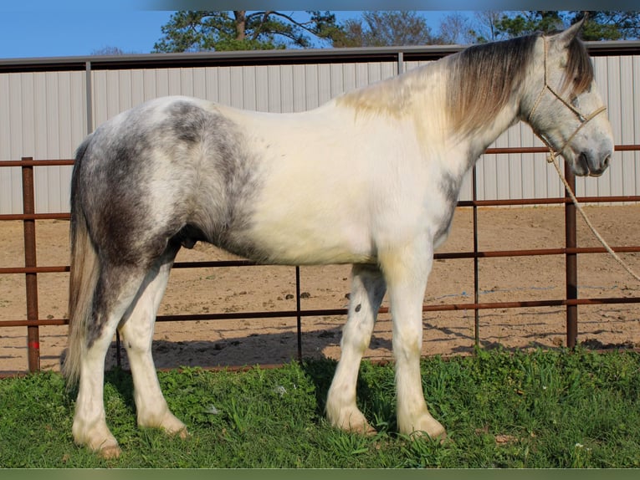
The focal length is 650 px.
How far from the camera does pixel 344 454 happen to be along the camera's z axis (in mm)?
3484

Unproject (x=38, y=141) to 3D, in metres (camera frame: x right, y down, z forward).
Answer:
(-7.00, -2.45, 16.10)

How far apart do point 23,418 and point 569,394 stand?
3.61m

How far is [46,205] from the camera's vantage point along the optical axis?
15824mm

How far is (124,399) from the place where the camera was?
445cm

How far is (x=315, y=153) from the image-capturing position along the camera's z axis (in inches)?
142

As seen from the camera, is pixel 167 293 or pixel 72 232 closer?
pixel 72 232

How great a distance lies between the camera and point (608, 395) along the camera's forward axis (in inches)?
169

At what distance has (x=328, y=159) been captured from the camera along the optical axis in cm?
362

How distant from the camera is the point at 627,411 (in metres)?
4.06

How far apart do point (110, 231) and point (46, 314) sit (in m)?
5.34

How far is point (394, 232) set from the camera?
3592 mm

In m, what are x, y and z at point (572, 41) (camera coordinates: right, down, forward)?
(1.48, -1.17, 3.80)

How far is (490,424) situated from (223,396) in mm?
1769

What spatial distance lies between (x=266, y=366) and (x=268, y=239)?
186 centimetres

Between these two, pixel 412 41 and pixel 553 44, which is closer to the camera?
pixel 553 44

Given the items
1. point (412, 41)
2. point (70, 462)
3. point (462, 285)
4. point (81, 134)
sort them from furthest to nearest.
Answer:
point (412, 41) > point (81, 134) > point (462, 285) > point (70, 462)

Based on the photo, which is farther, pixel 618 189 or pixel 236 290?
pixel 618 189

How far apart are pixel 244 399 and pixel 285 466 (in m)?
1.01

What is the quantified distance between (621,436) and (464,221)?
36.6 ft

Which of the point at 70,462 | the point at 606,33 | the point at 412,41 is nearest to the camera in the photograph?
the point at 70,462

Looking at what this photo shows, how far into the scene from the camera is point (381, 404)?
13.6ft

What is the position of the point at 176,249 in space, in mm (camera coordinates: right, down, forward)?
(-907, 61, 4101)
